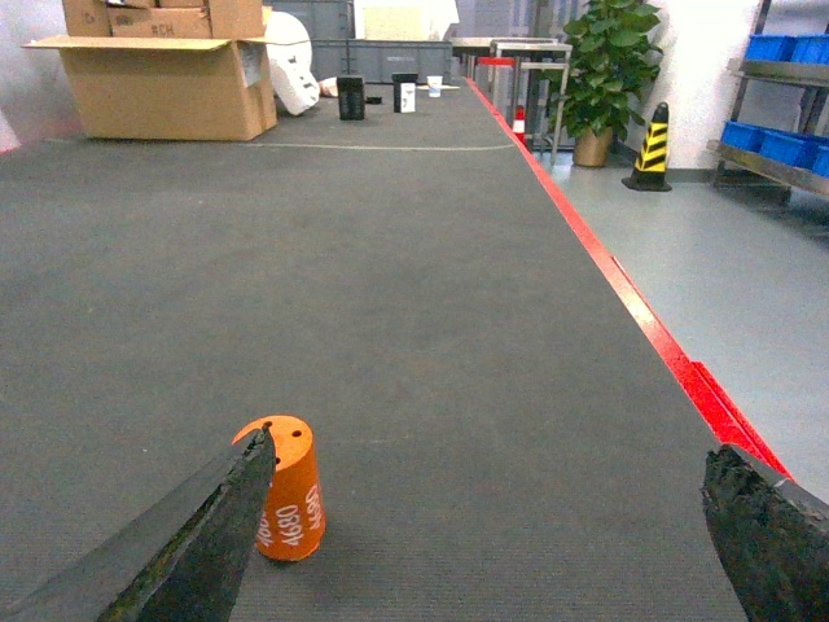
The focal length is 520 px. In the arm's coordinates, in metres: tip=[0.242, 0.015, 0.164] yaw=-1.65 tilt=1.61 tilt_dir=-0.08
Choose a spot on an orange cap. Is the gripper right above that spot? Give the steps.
Orange cap: pixel (292, 525)
Spot straight below the gripper: below the image
Offset right in the image ≈ -0.087 m
Offset up in the image ≈ 0.128 m
Image right, in the arm's axes = (cos(yaw), sin(yaw)) = (cos(-1.65), sin(-1.65)) = (-0.079, -0.997)
Image up, in the arm's axes = (-sin(yaw), cos(yaw)) = (0.997, -0.079)
Move = offset right × image right + offset up × image up = -0.087 × (-0.079, -0.997) + 0.128 × (0.997, -0.079) = (0.134, 0.077) m
Goal = tip + move = (0.242, 0.015) + (0.134, 0.077) = (0.376, 0.092) m
Distance to move = √(0.134² + 0.077²) = 0.155 m
Lined up (within 0.02 m)? 0.155 ≥ 0.02, so no
